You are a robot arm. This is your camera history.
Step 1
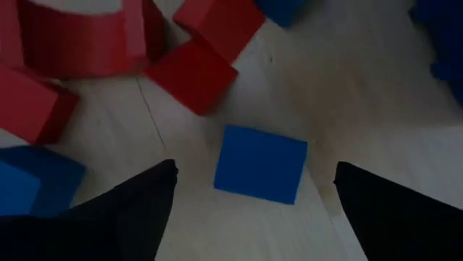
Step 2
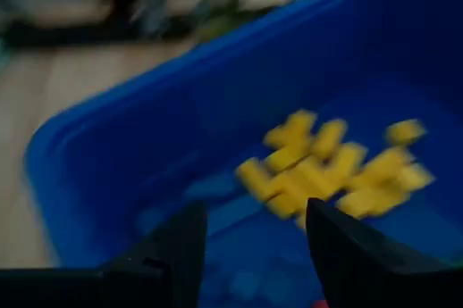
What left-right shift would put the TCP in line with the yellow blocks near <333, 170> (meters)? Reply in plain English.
I need to move sideways to line up with the yellow blocks near <333, 170>, and the move is 0.138 m to the right.
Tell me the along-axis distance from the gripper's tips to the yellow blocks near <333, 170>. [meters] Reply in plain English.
The yellow blocks near <333, 170> lies ahead of the gripper tips, along the gripper axis, by 0.282 m.
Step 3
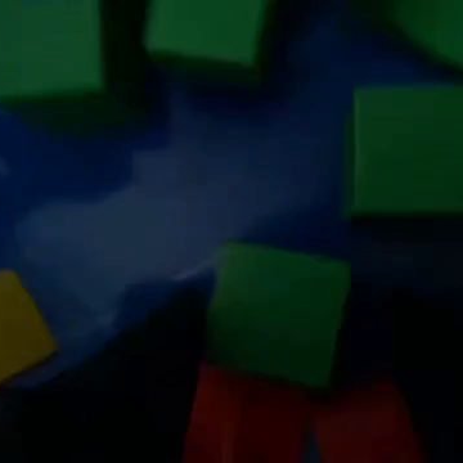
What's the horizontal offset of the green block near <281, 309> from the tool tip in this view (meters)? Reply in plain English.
The horizontal offset in the image from the tool tip to the green block near <281, 309> is 0.003 m to the left.
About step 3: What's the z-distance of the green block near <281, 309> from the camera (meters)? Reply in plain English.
The camera is separated from the green block near <281, 309> by 0.105 m.
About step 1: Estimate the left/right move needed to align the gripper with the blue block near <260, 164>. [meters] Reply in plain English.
Laterally, the blue block near <260, 164> lies away from the gripper tips by 0.002 m to the right.
